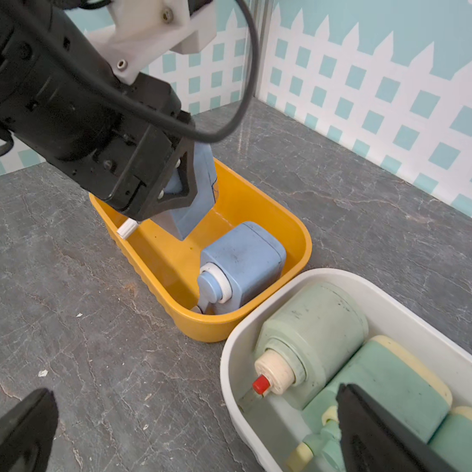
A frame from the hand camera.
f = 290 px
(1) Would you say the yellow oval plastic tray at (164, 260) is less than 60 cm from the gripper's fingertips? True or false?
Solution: true
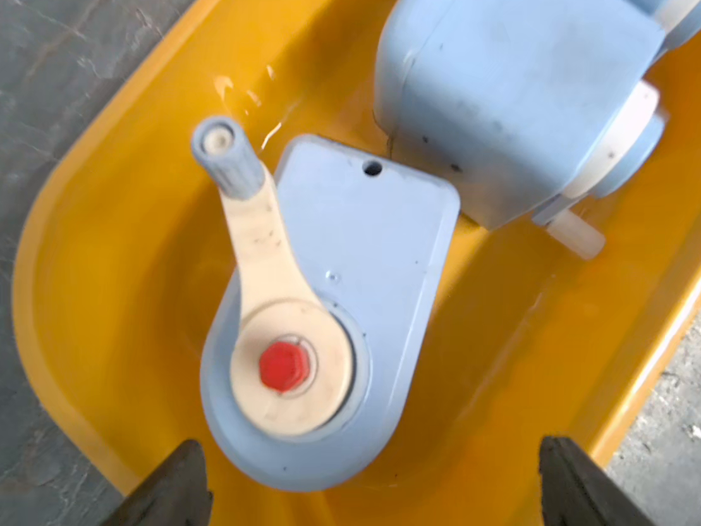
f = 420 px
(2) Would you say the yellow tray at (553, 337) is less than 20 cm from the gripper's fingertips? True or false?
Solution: true
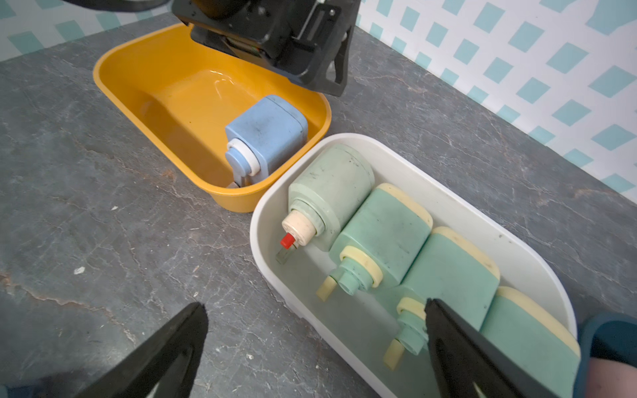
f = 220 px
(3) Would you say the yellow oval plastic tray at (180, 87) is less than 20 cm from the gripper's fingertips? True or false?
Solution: false
